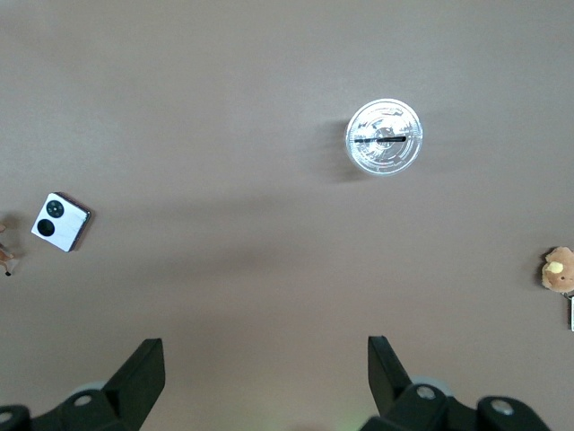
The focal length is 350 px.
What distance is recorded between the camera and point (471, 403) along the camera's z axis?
26.36 inches

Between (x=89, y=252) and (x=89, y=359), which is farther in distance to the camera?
(x=89, y=359)

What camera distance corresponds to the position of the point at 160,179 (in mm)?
603

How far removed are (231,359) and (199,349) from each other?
0.07 meters

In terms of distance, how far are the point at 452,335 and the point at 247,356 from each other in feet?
1.27

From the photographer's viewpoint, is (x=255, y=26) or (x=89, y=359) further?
(x=89, y=359)

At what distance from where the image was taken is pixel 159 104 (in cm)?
57.9

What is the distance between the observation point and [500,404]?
0.314 ft

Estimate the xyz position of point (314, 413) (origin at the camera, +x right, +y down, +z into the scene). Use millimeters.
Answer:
(50, 390, 684)

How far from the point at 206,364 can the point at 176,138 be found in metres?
0.43

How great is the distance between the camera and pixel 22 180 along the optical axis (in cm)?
61.0

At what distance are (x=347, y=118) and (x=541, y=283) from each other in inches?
17.99

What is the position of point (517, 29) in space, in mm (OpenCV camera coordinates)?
(359, -294, 540)

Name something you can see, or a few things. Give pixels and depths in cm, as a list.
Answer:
- phone (61, 223): 60.2 cm

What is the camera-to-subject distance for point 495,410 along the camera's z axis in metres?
0.09

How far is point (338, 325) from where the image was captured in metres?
0.65

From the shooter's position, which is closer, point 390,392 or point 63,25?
point 390,392

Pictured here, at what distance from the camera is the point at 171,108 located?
57.9cm
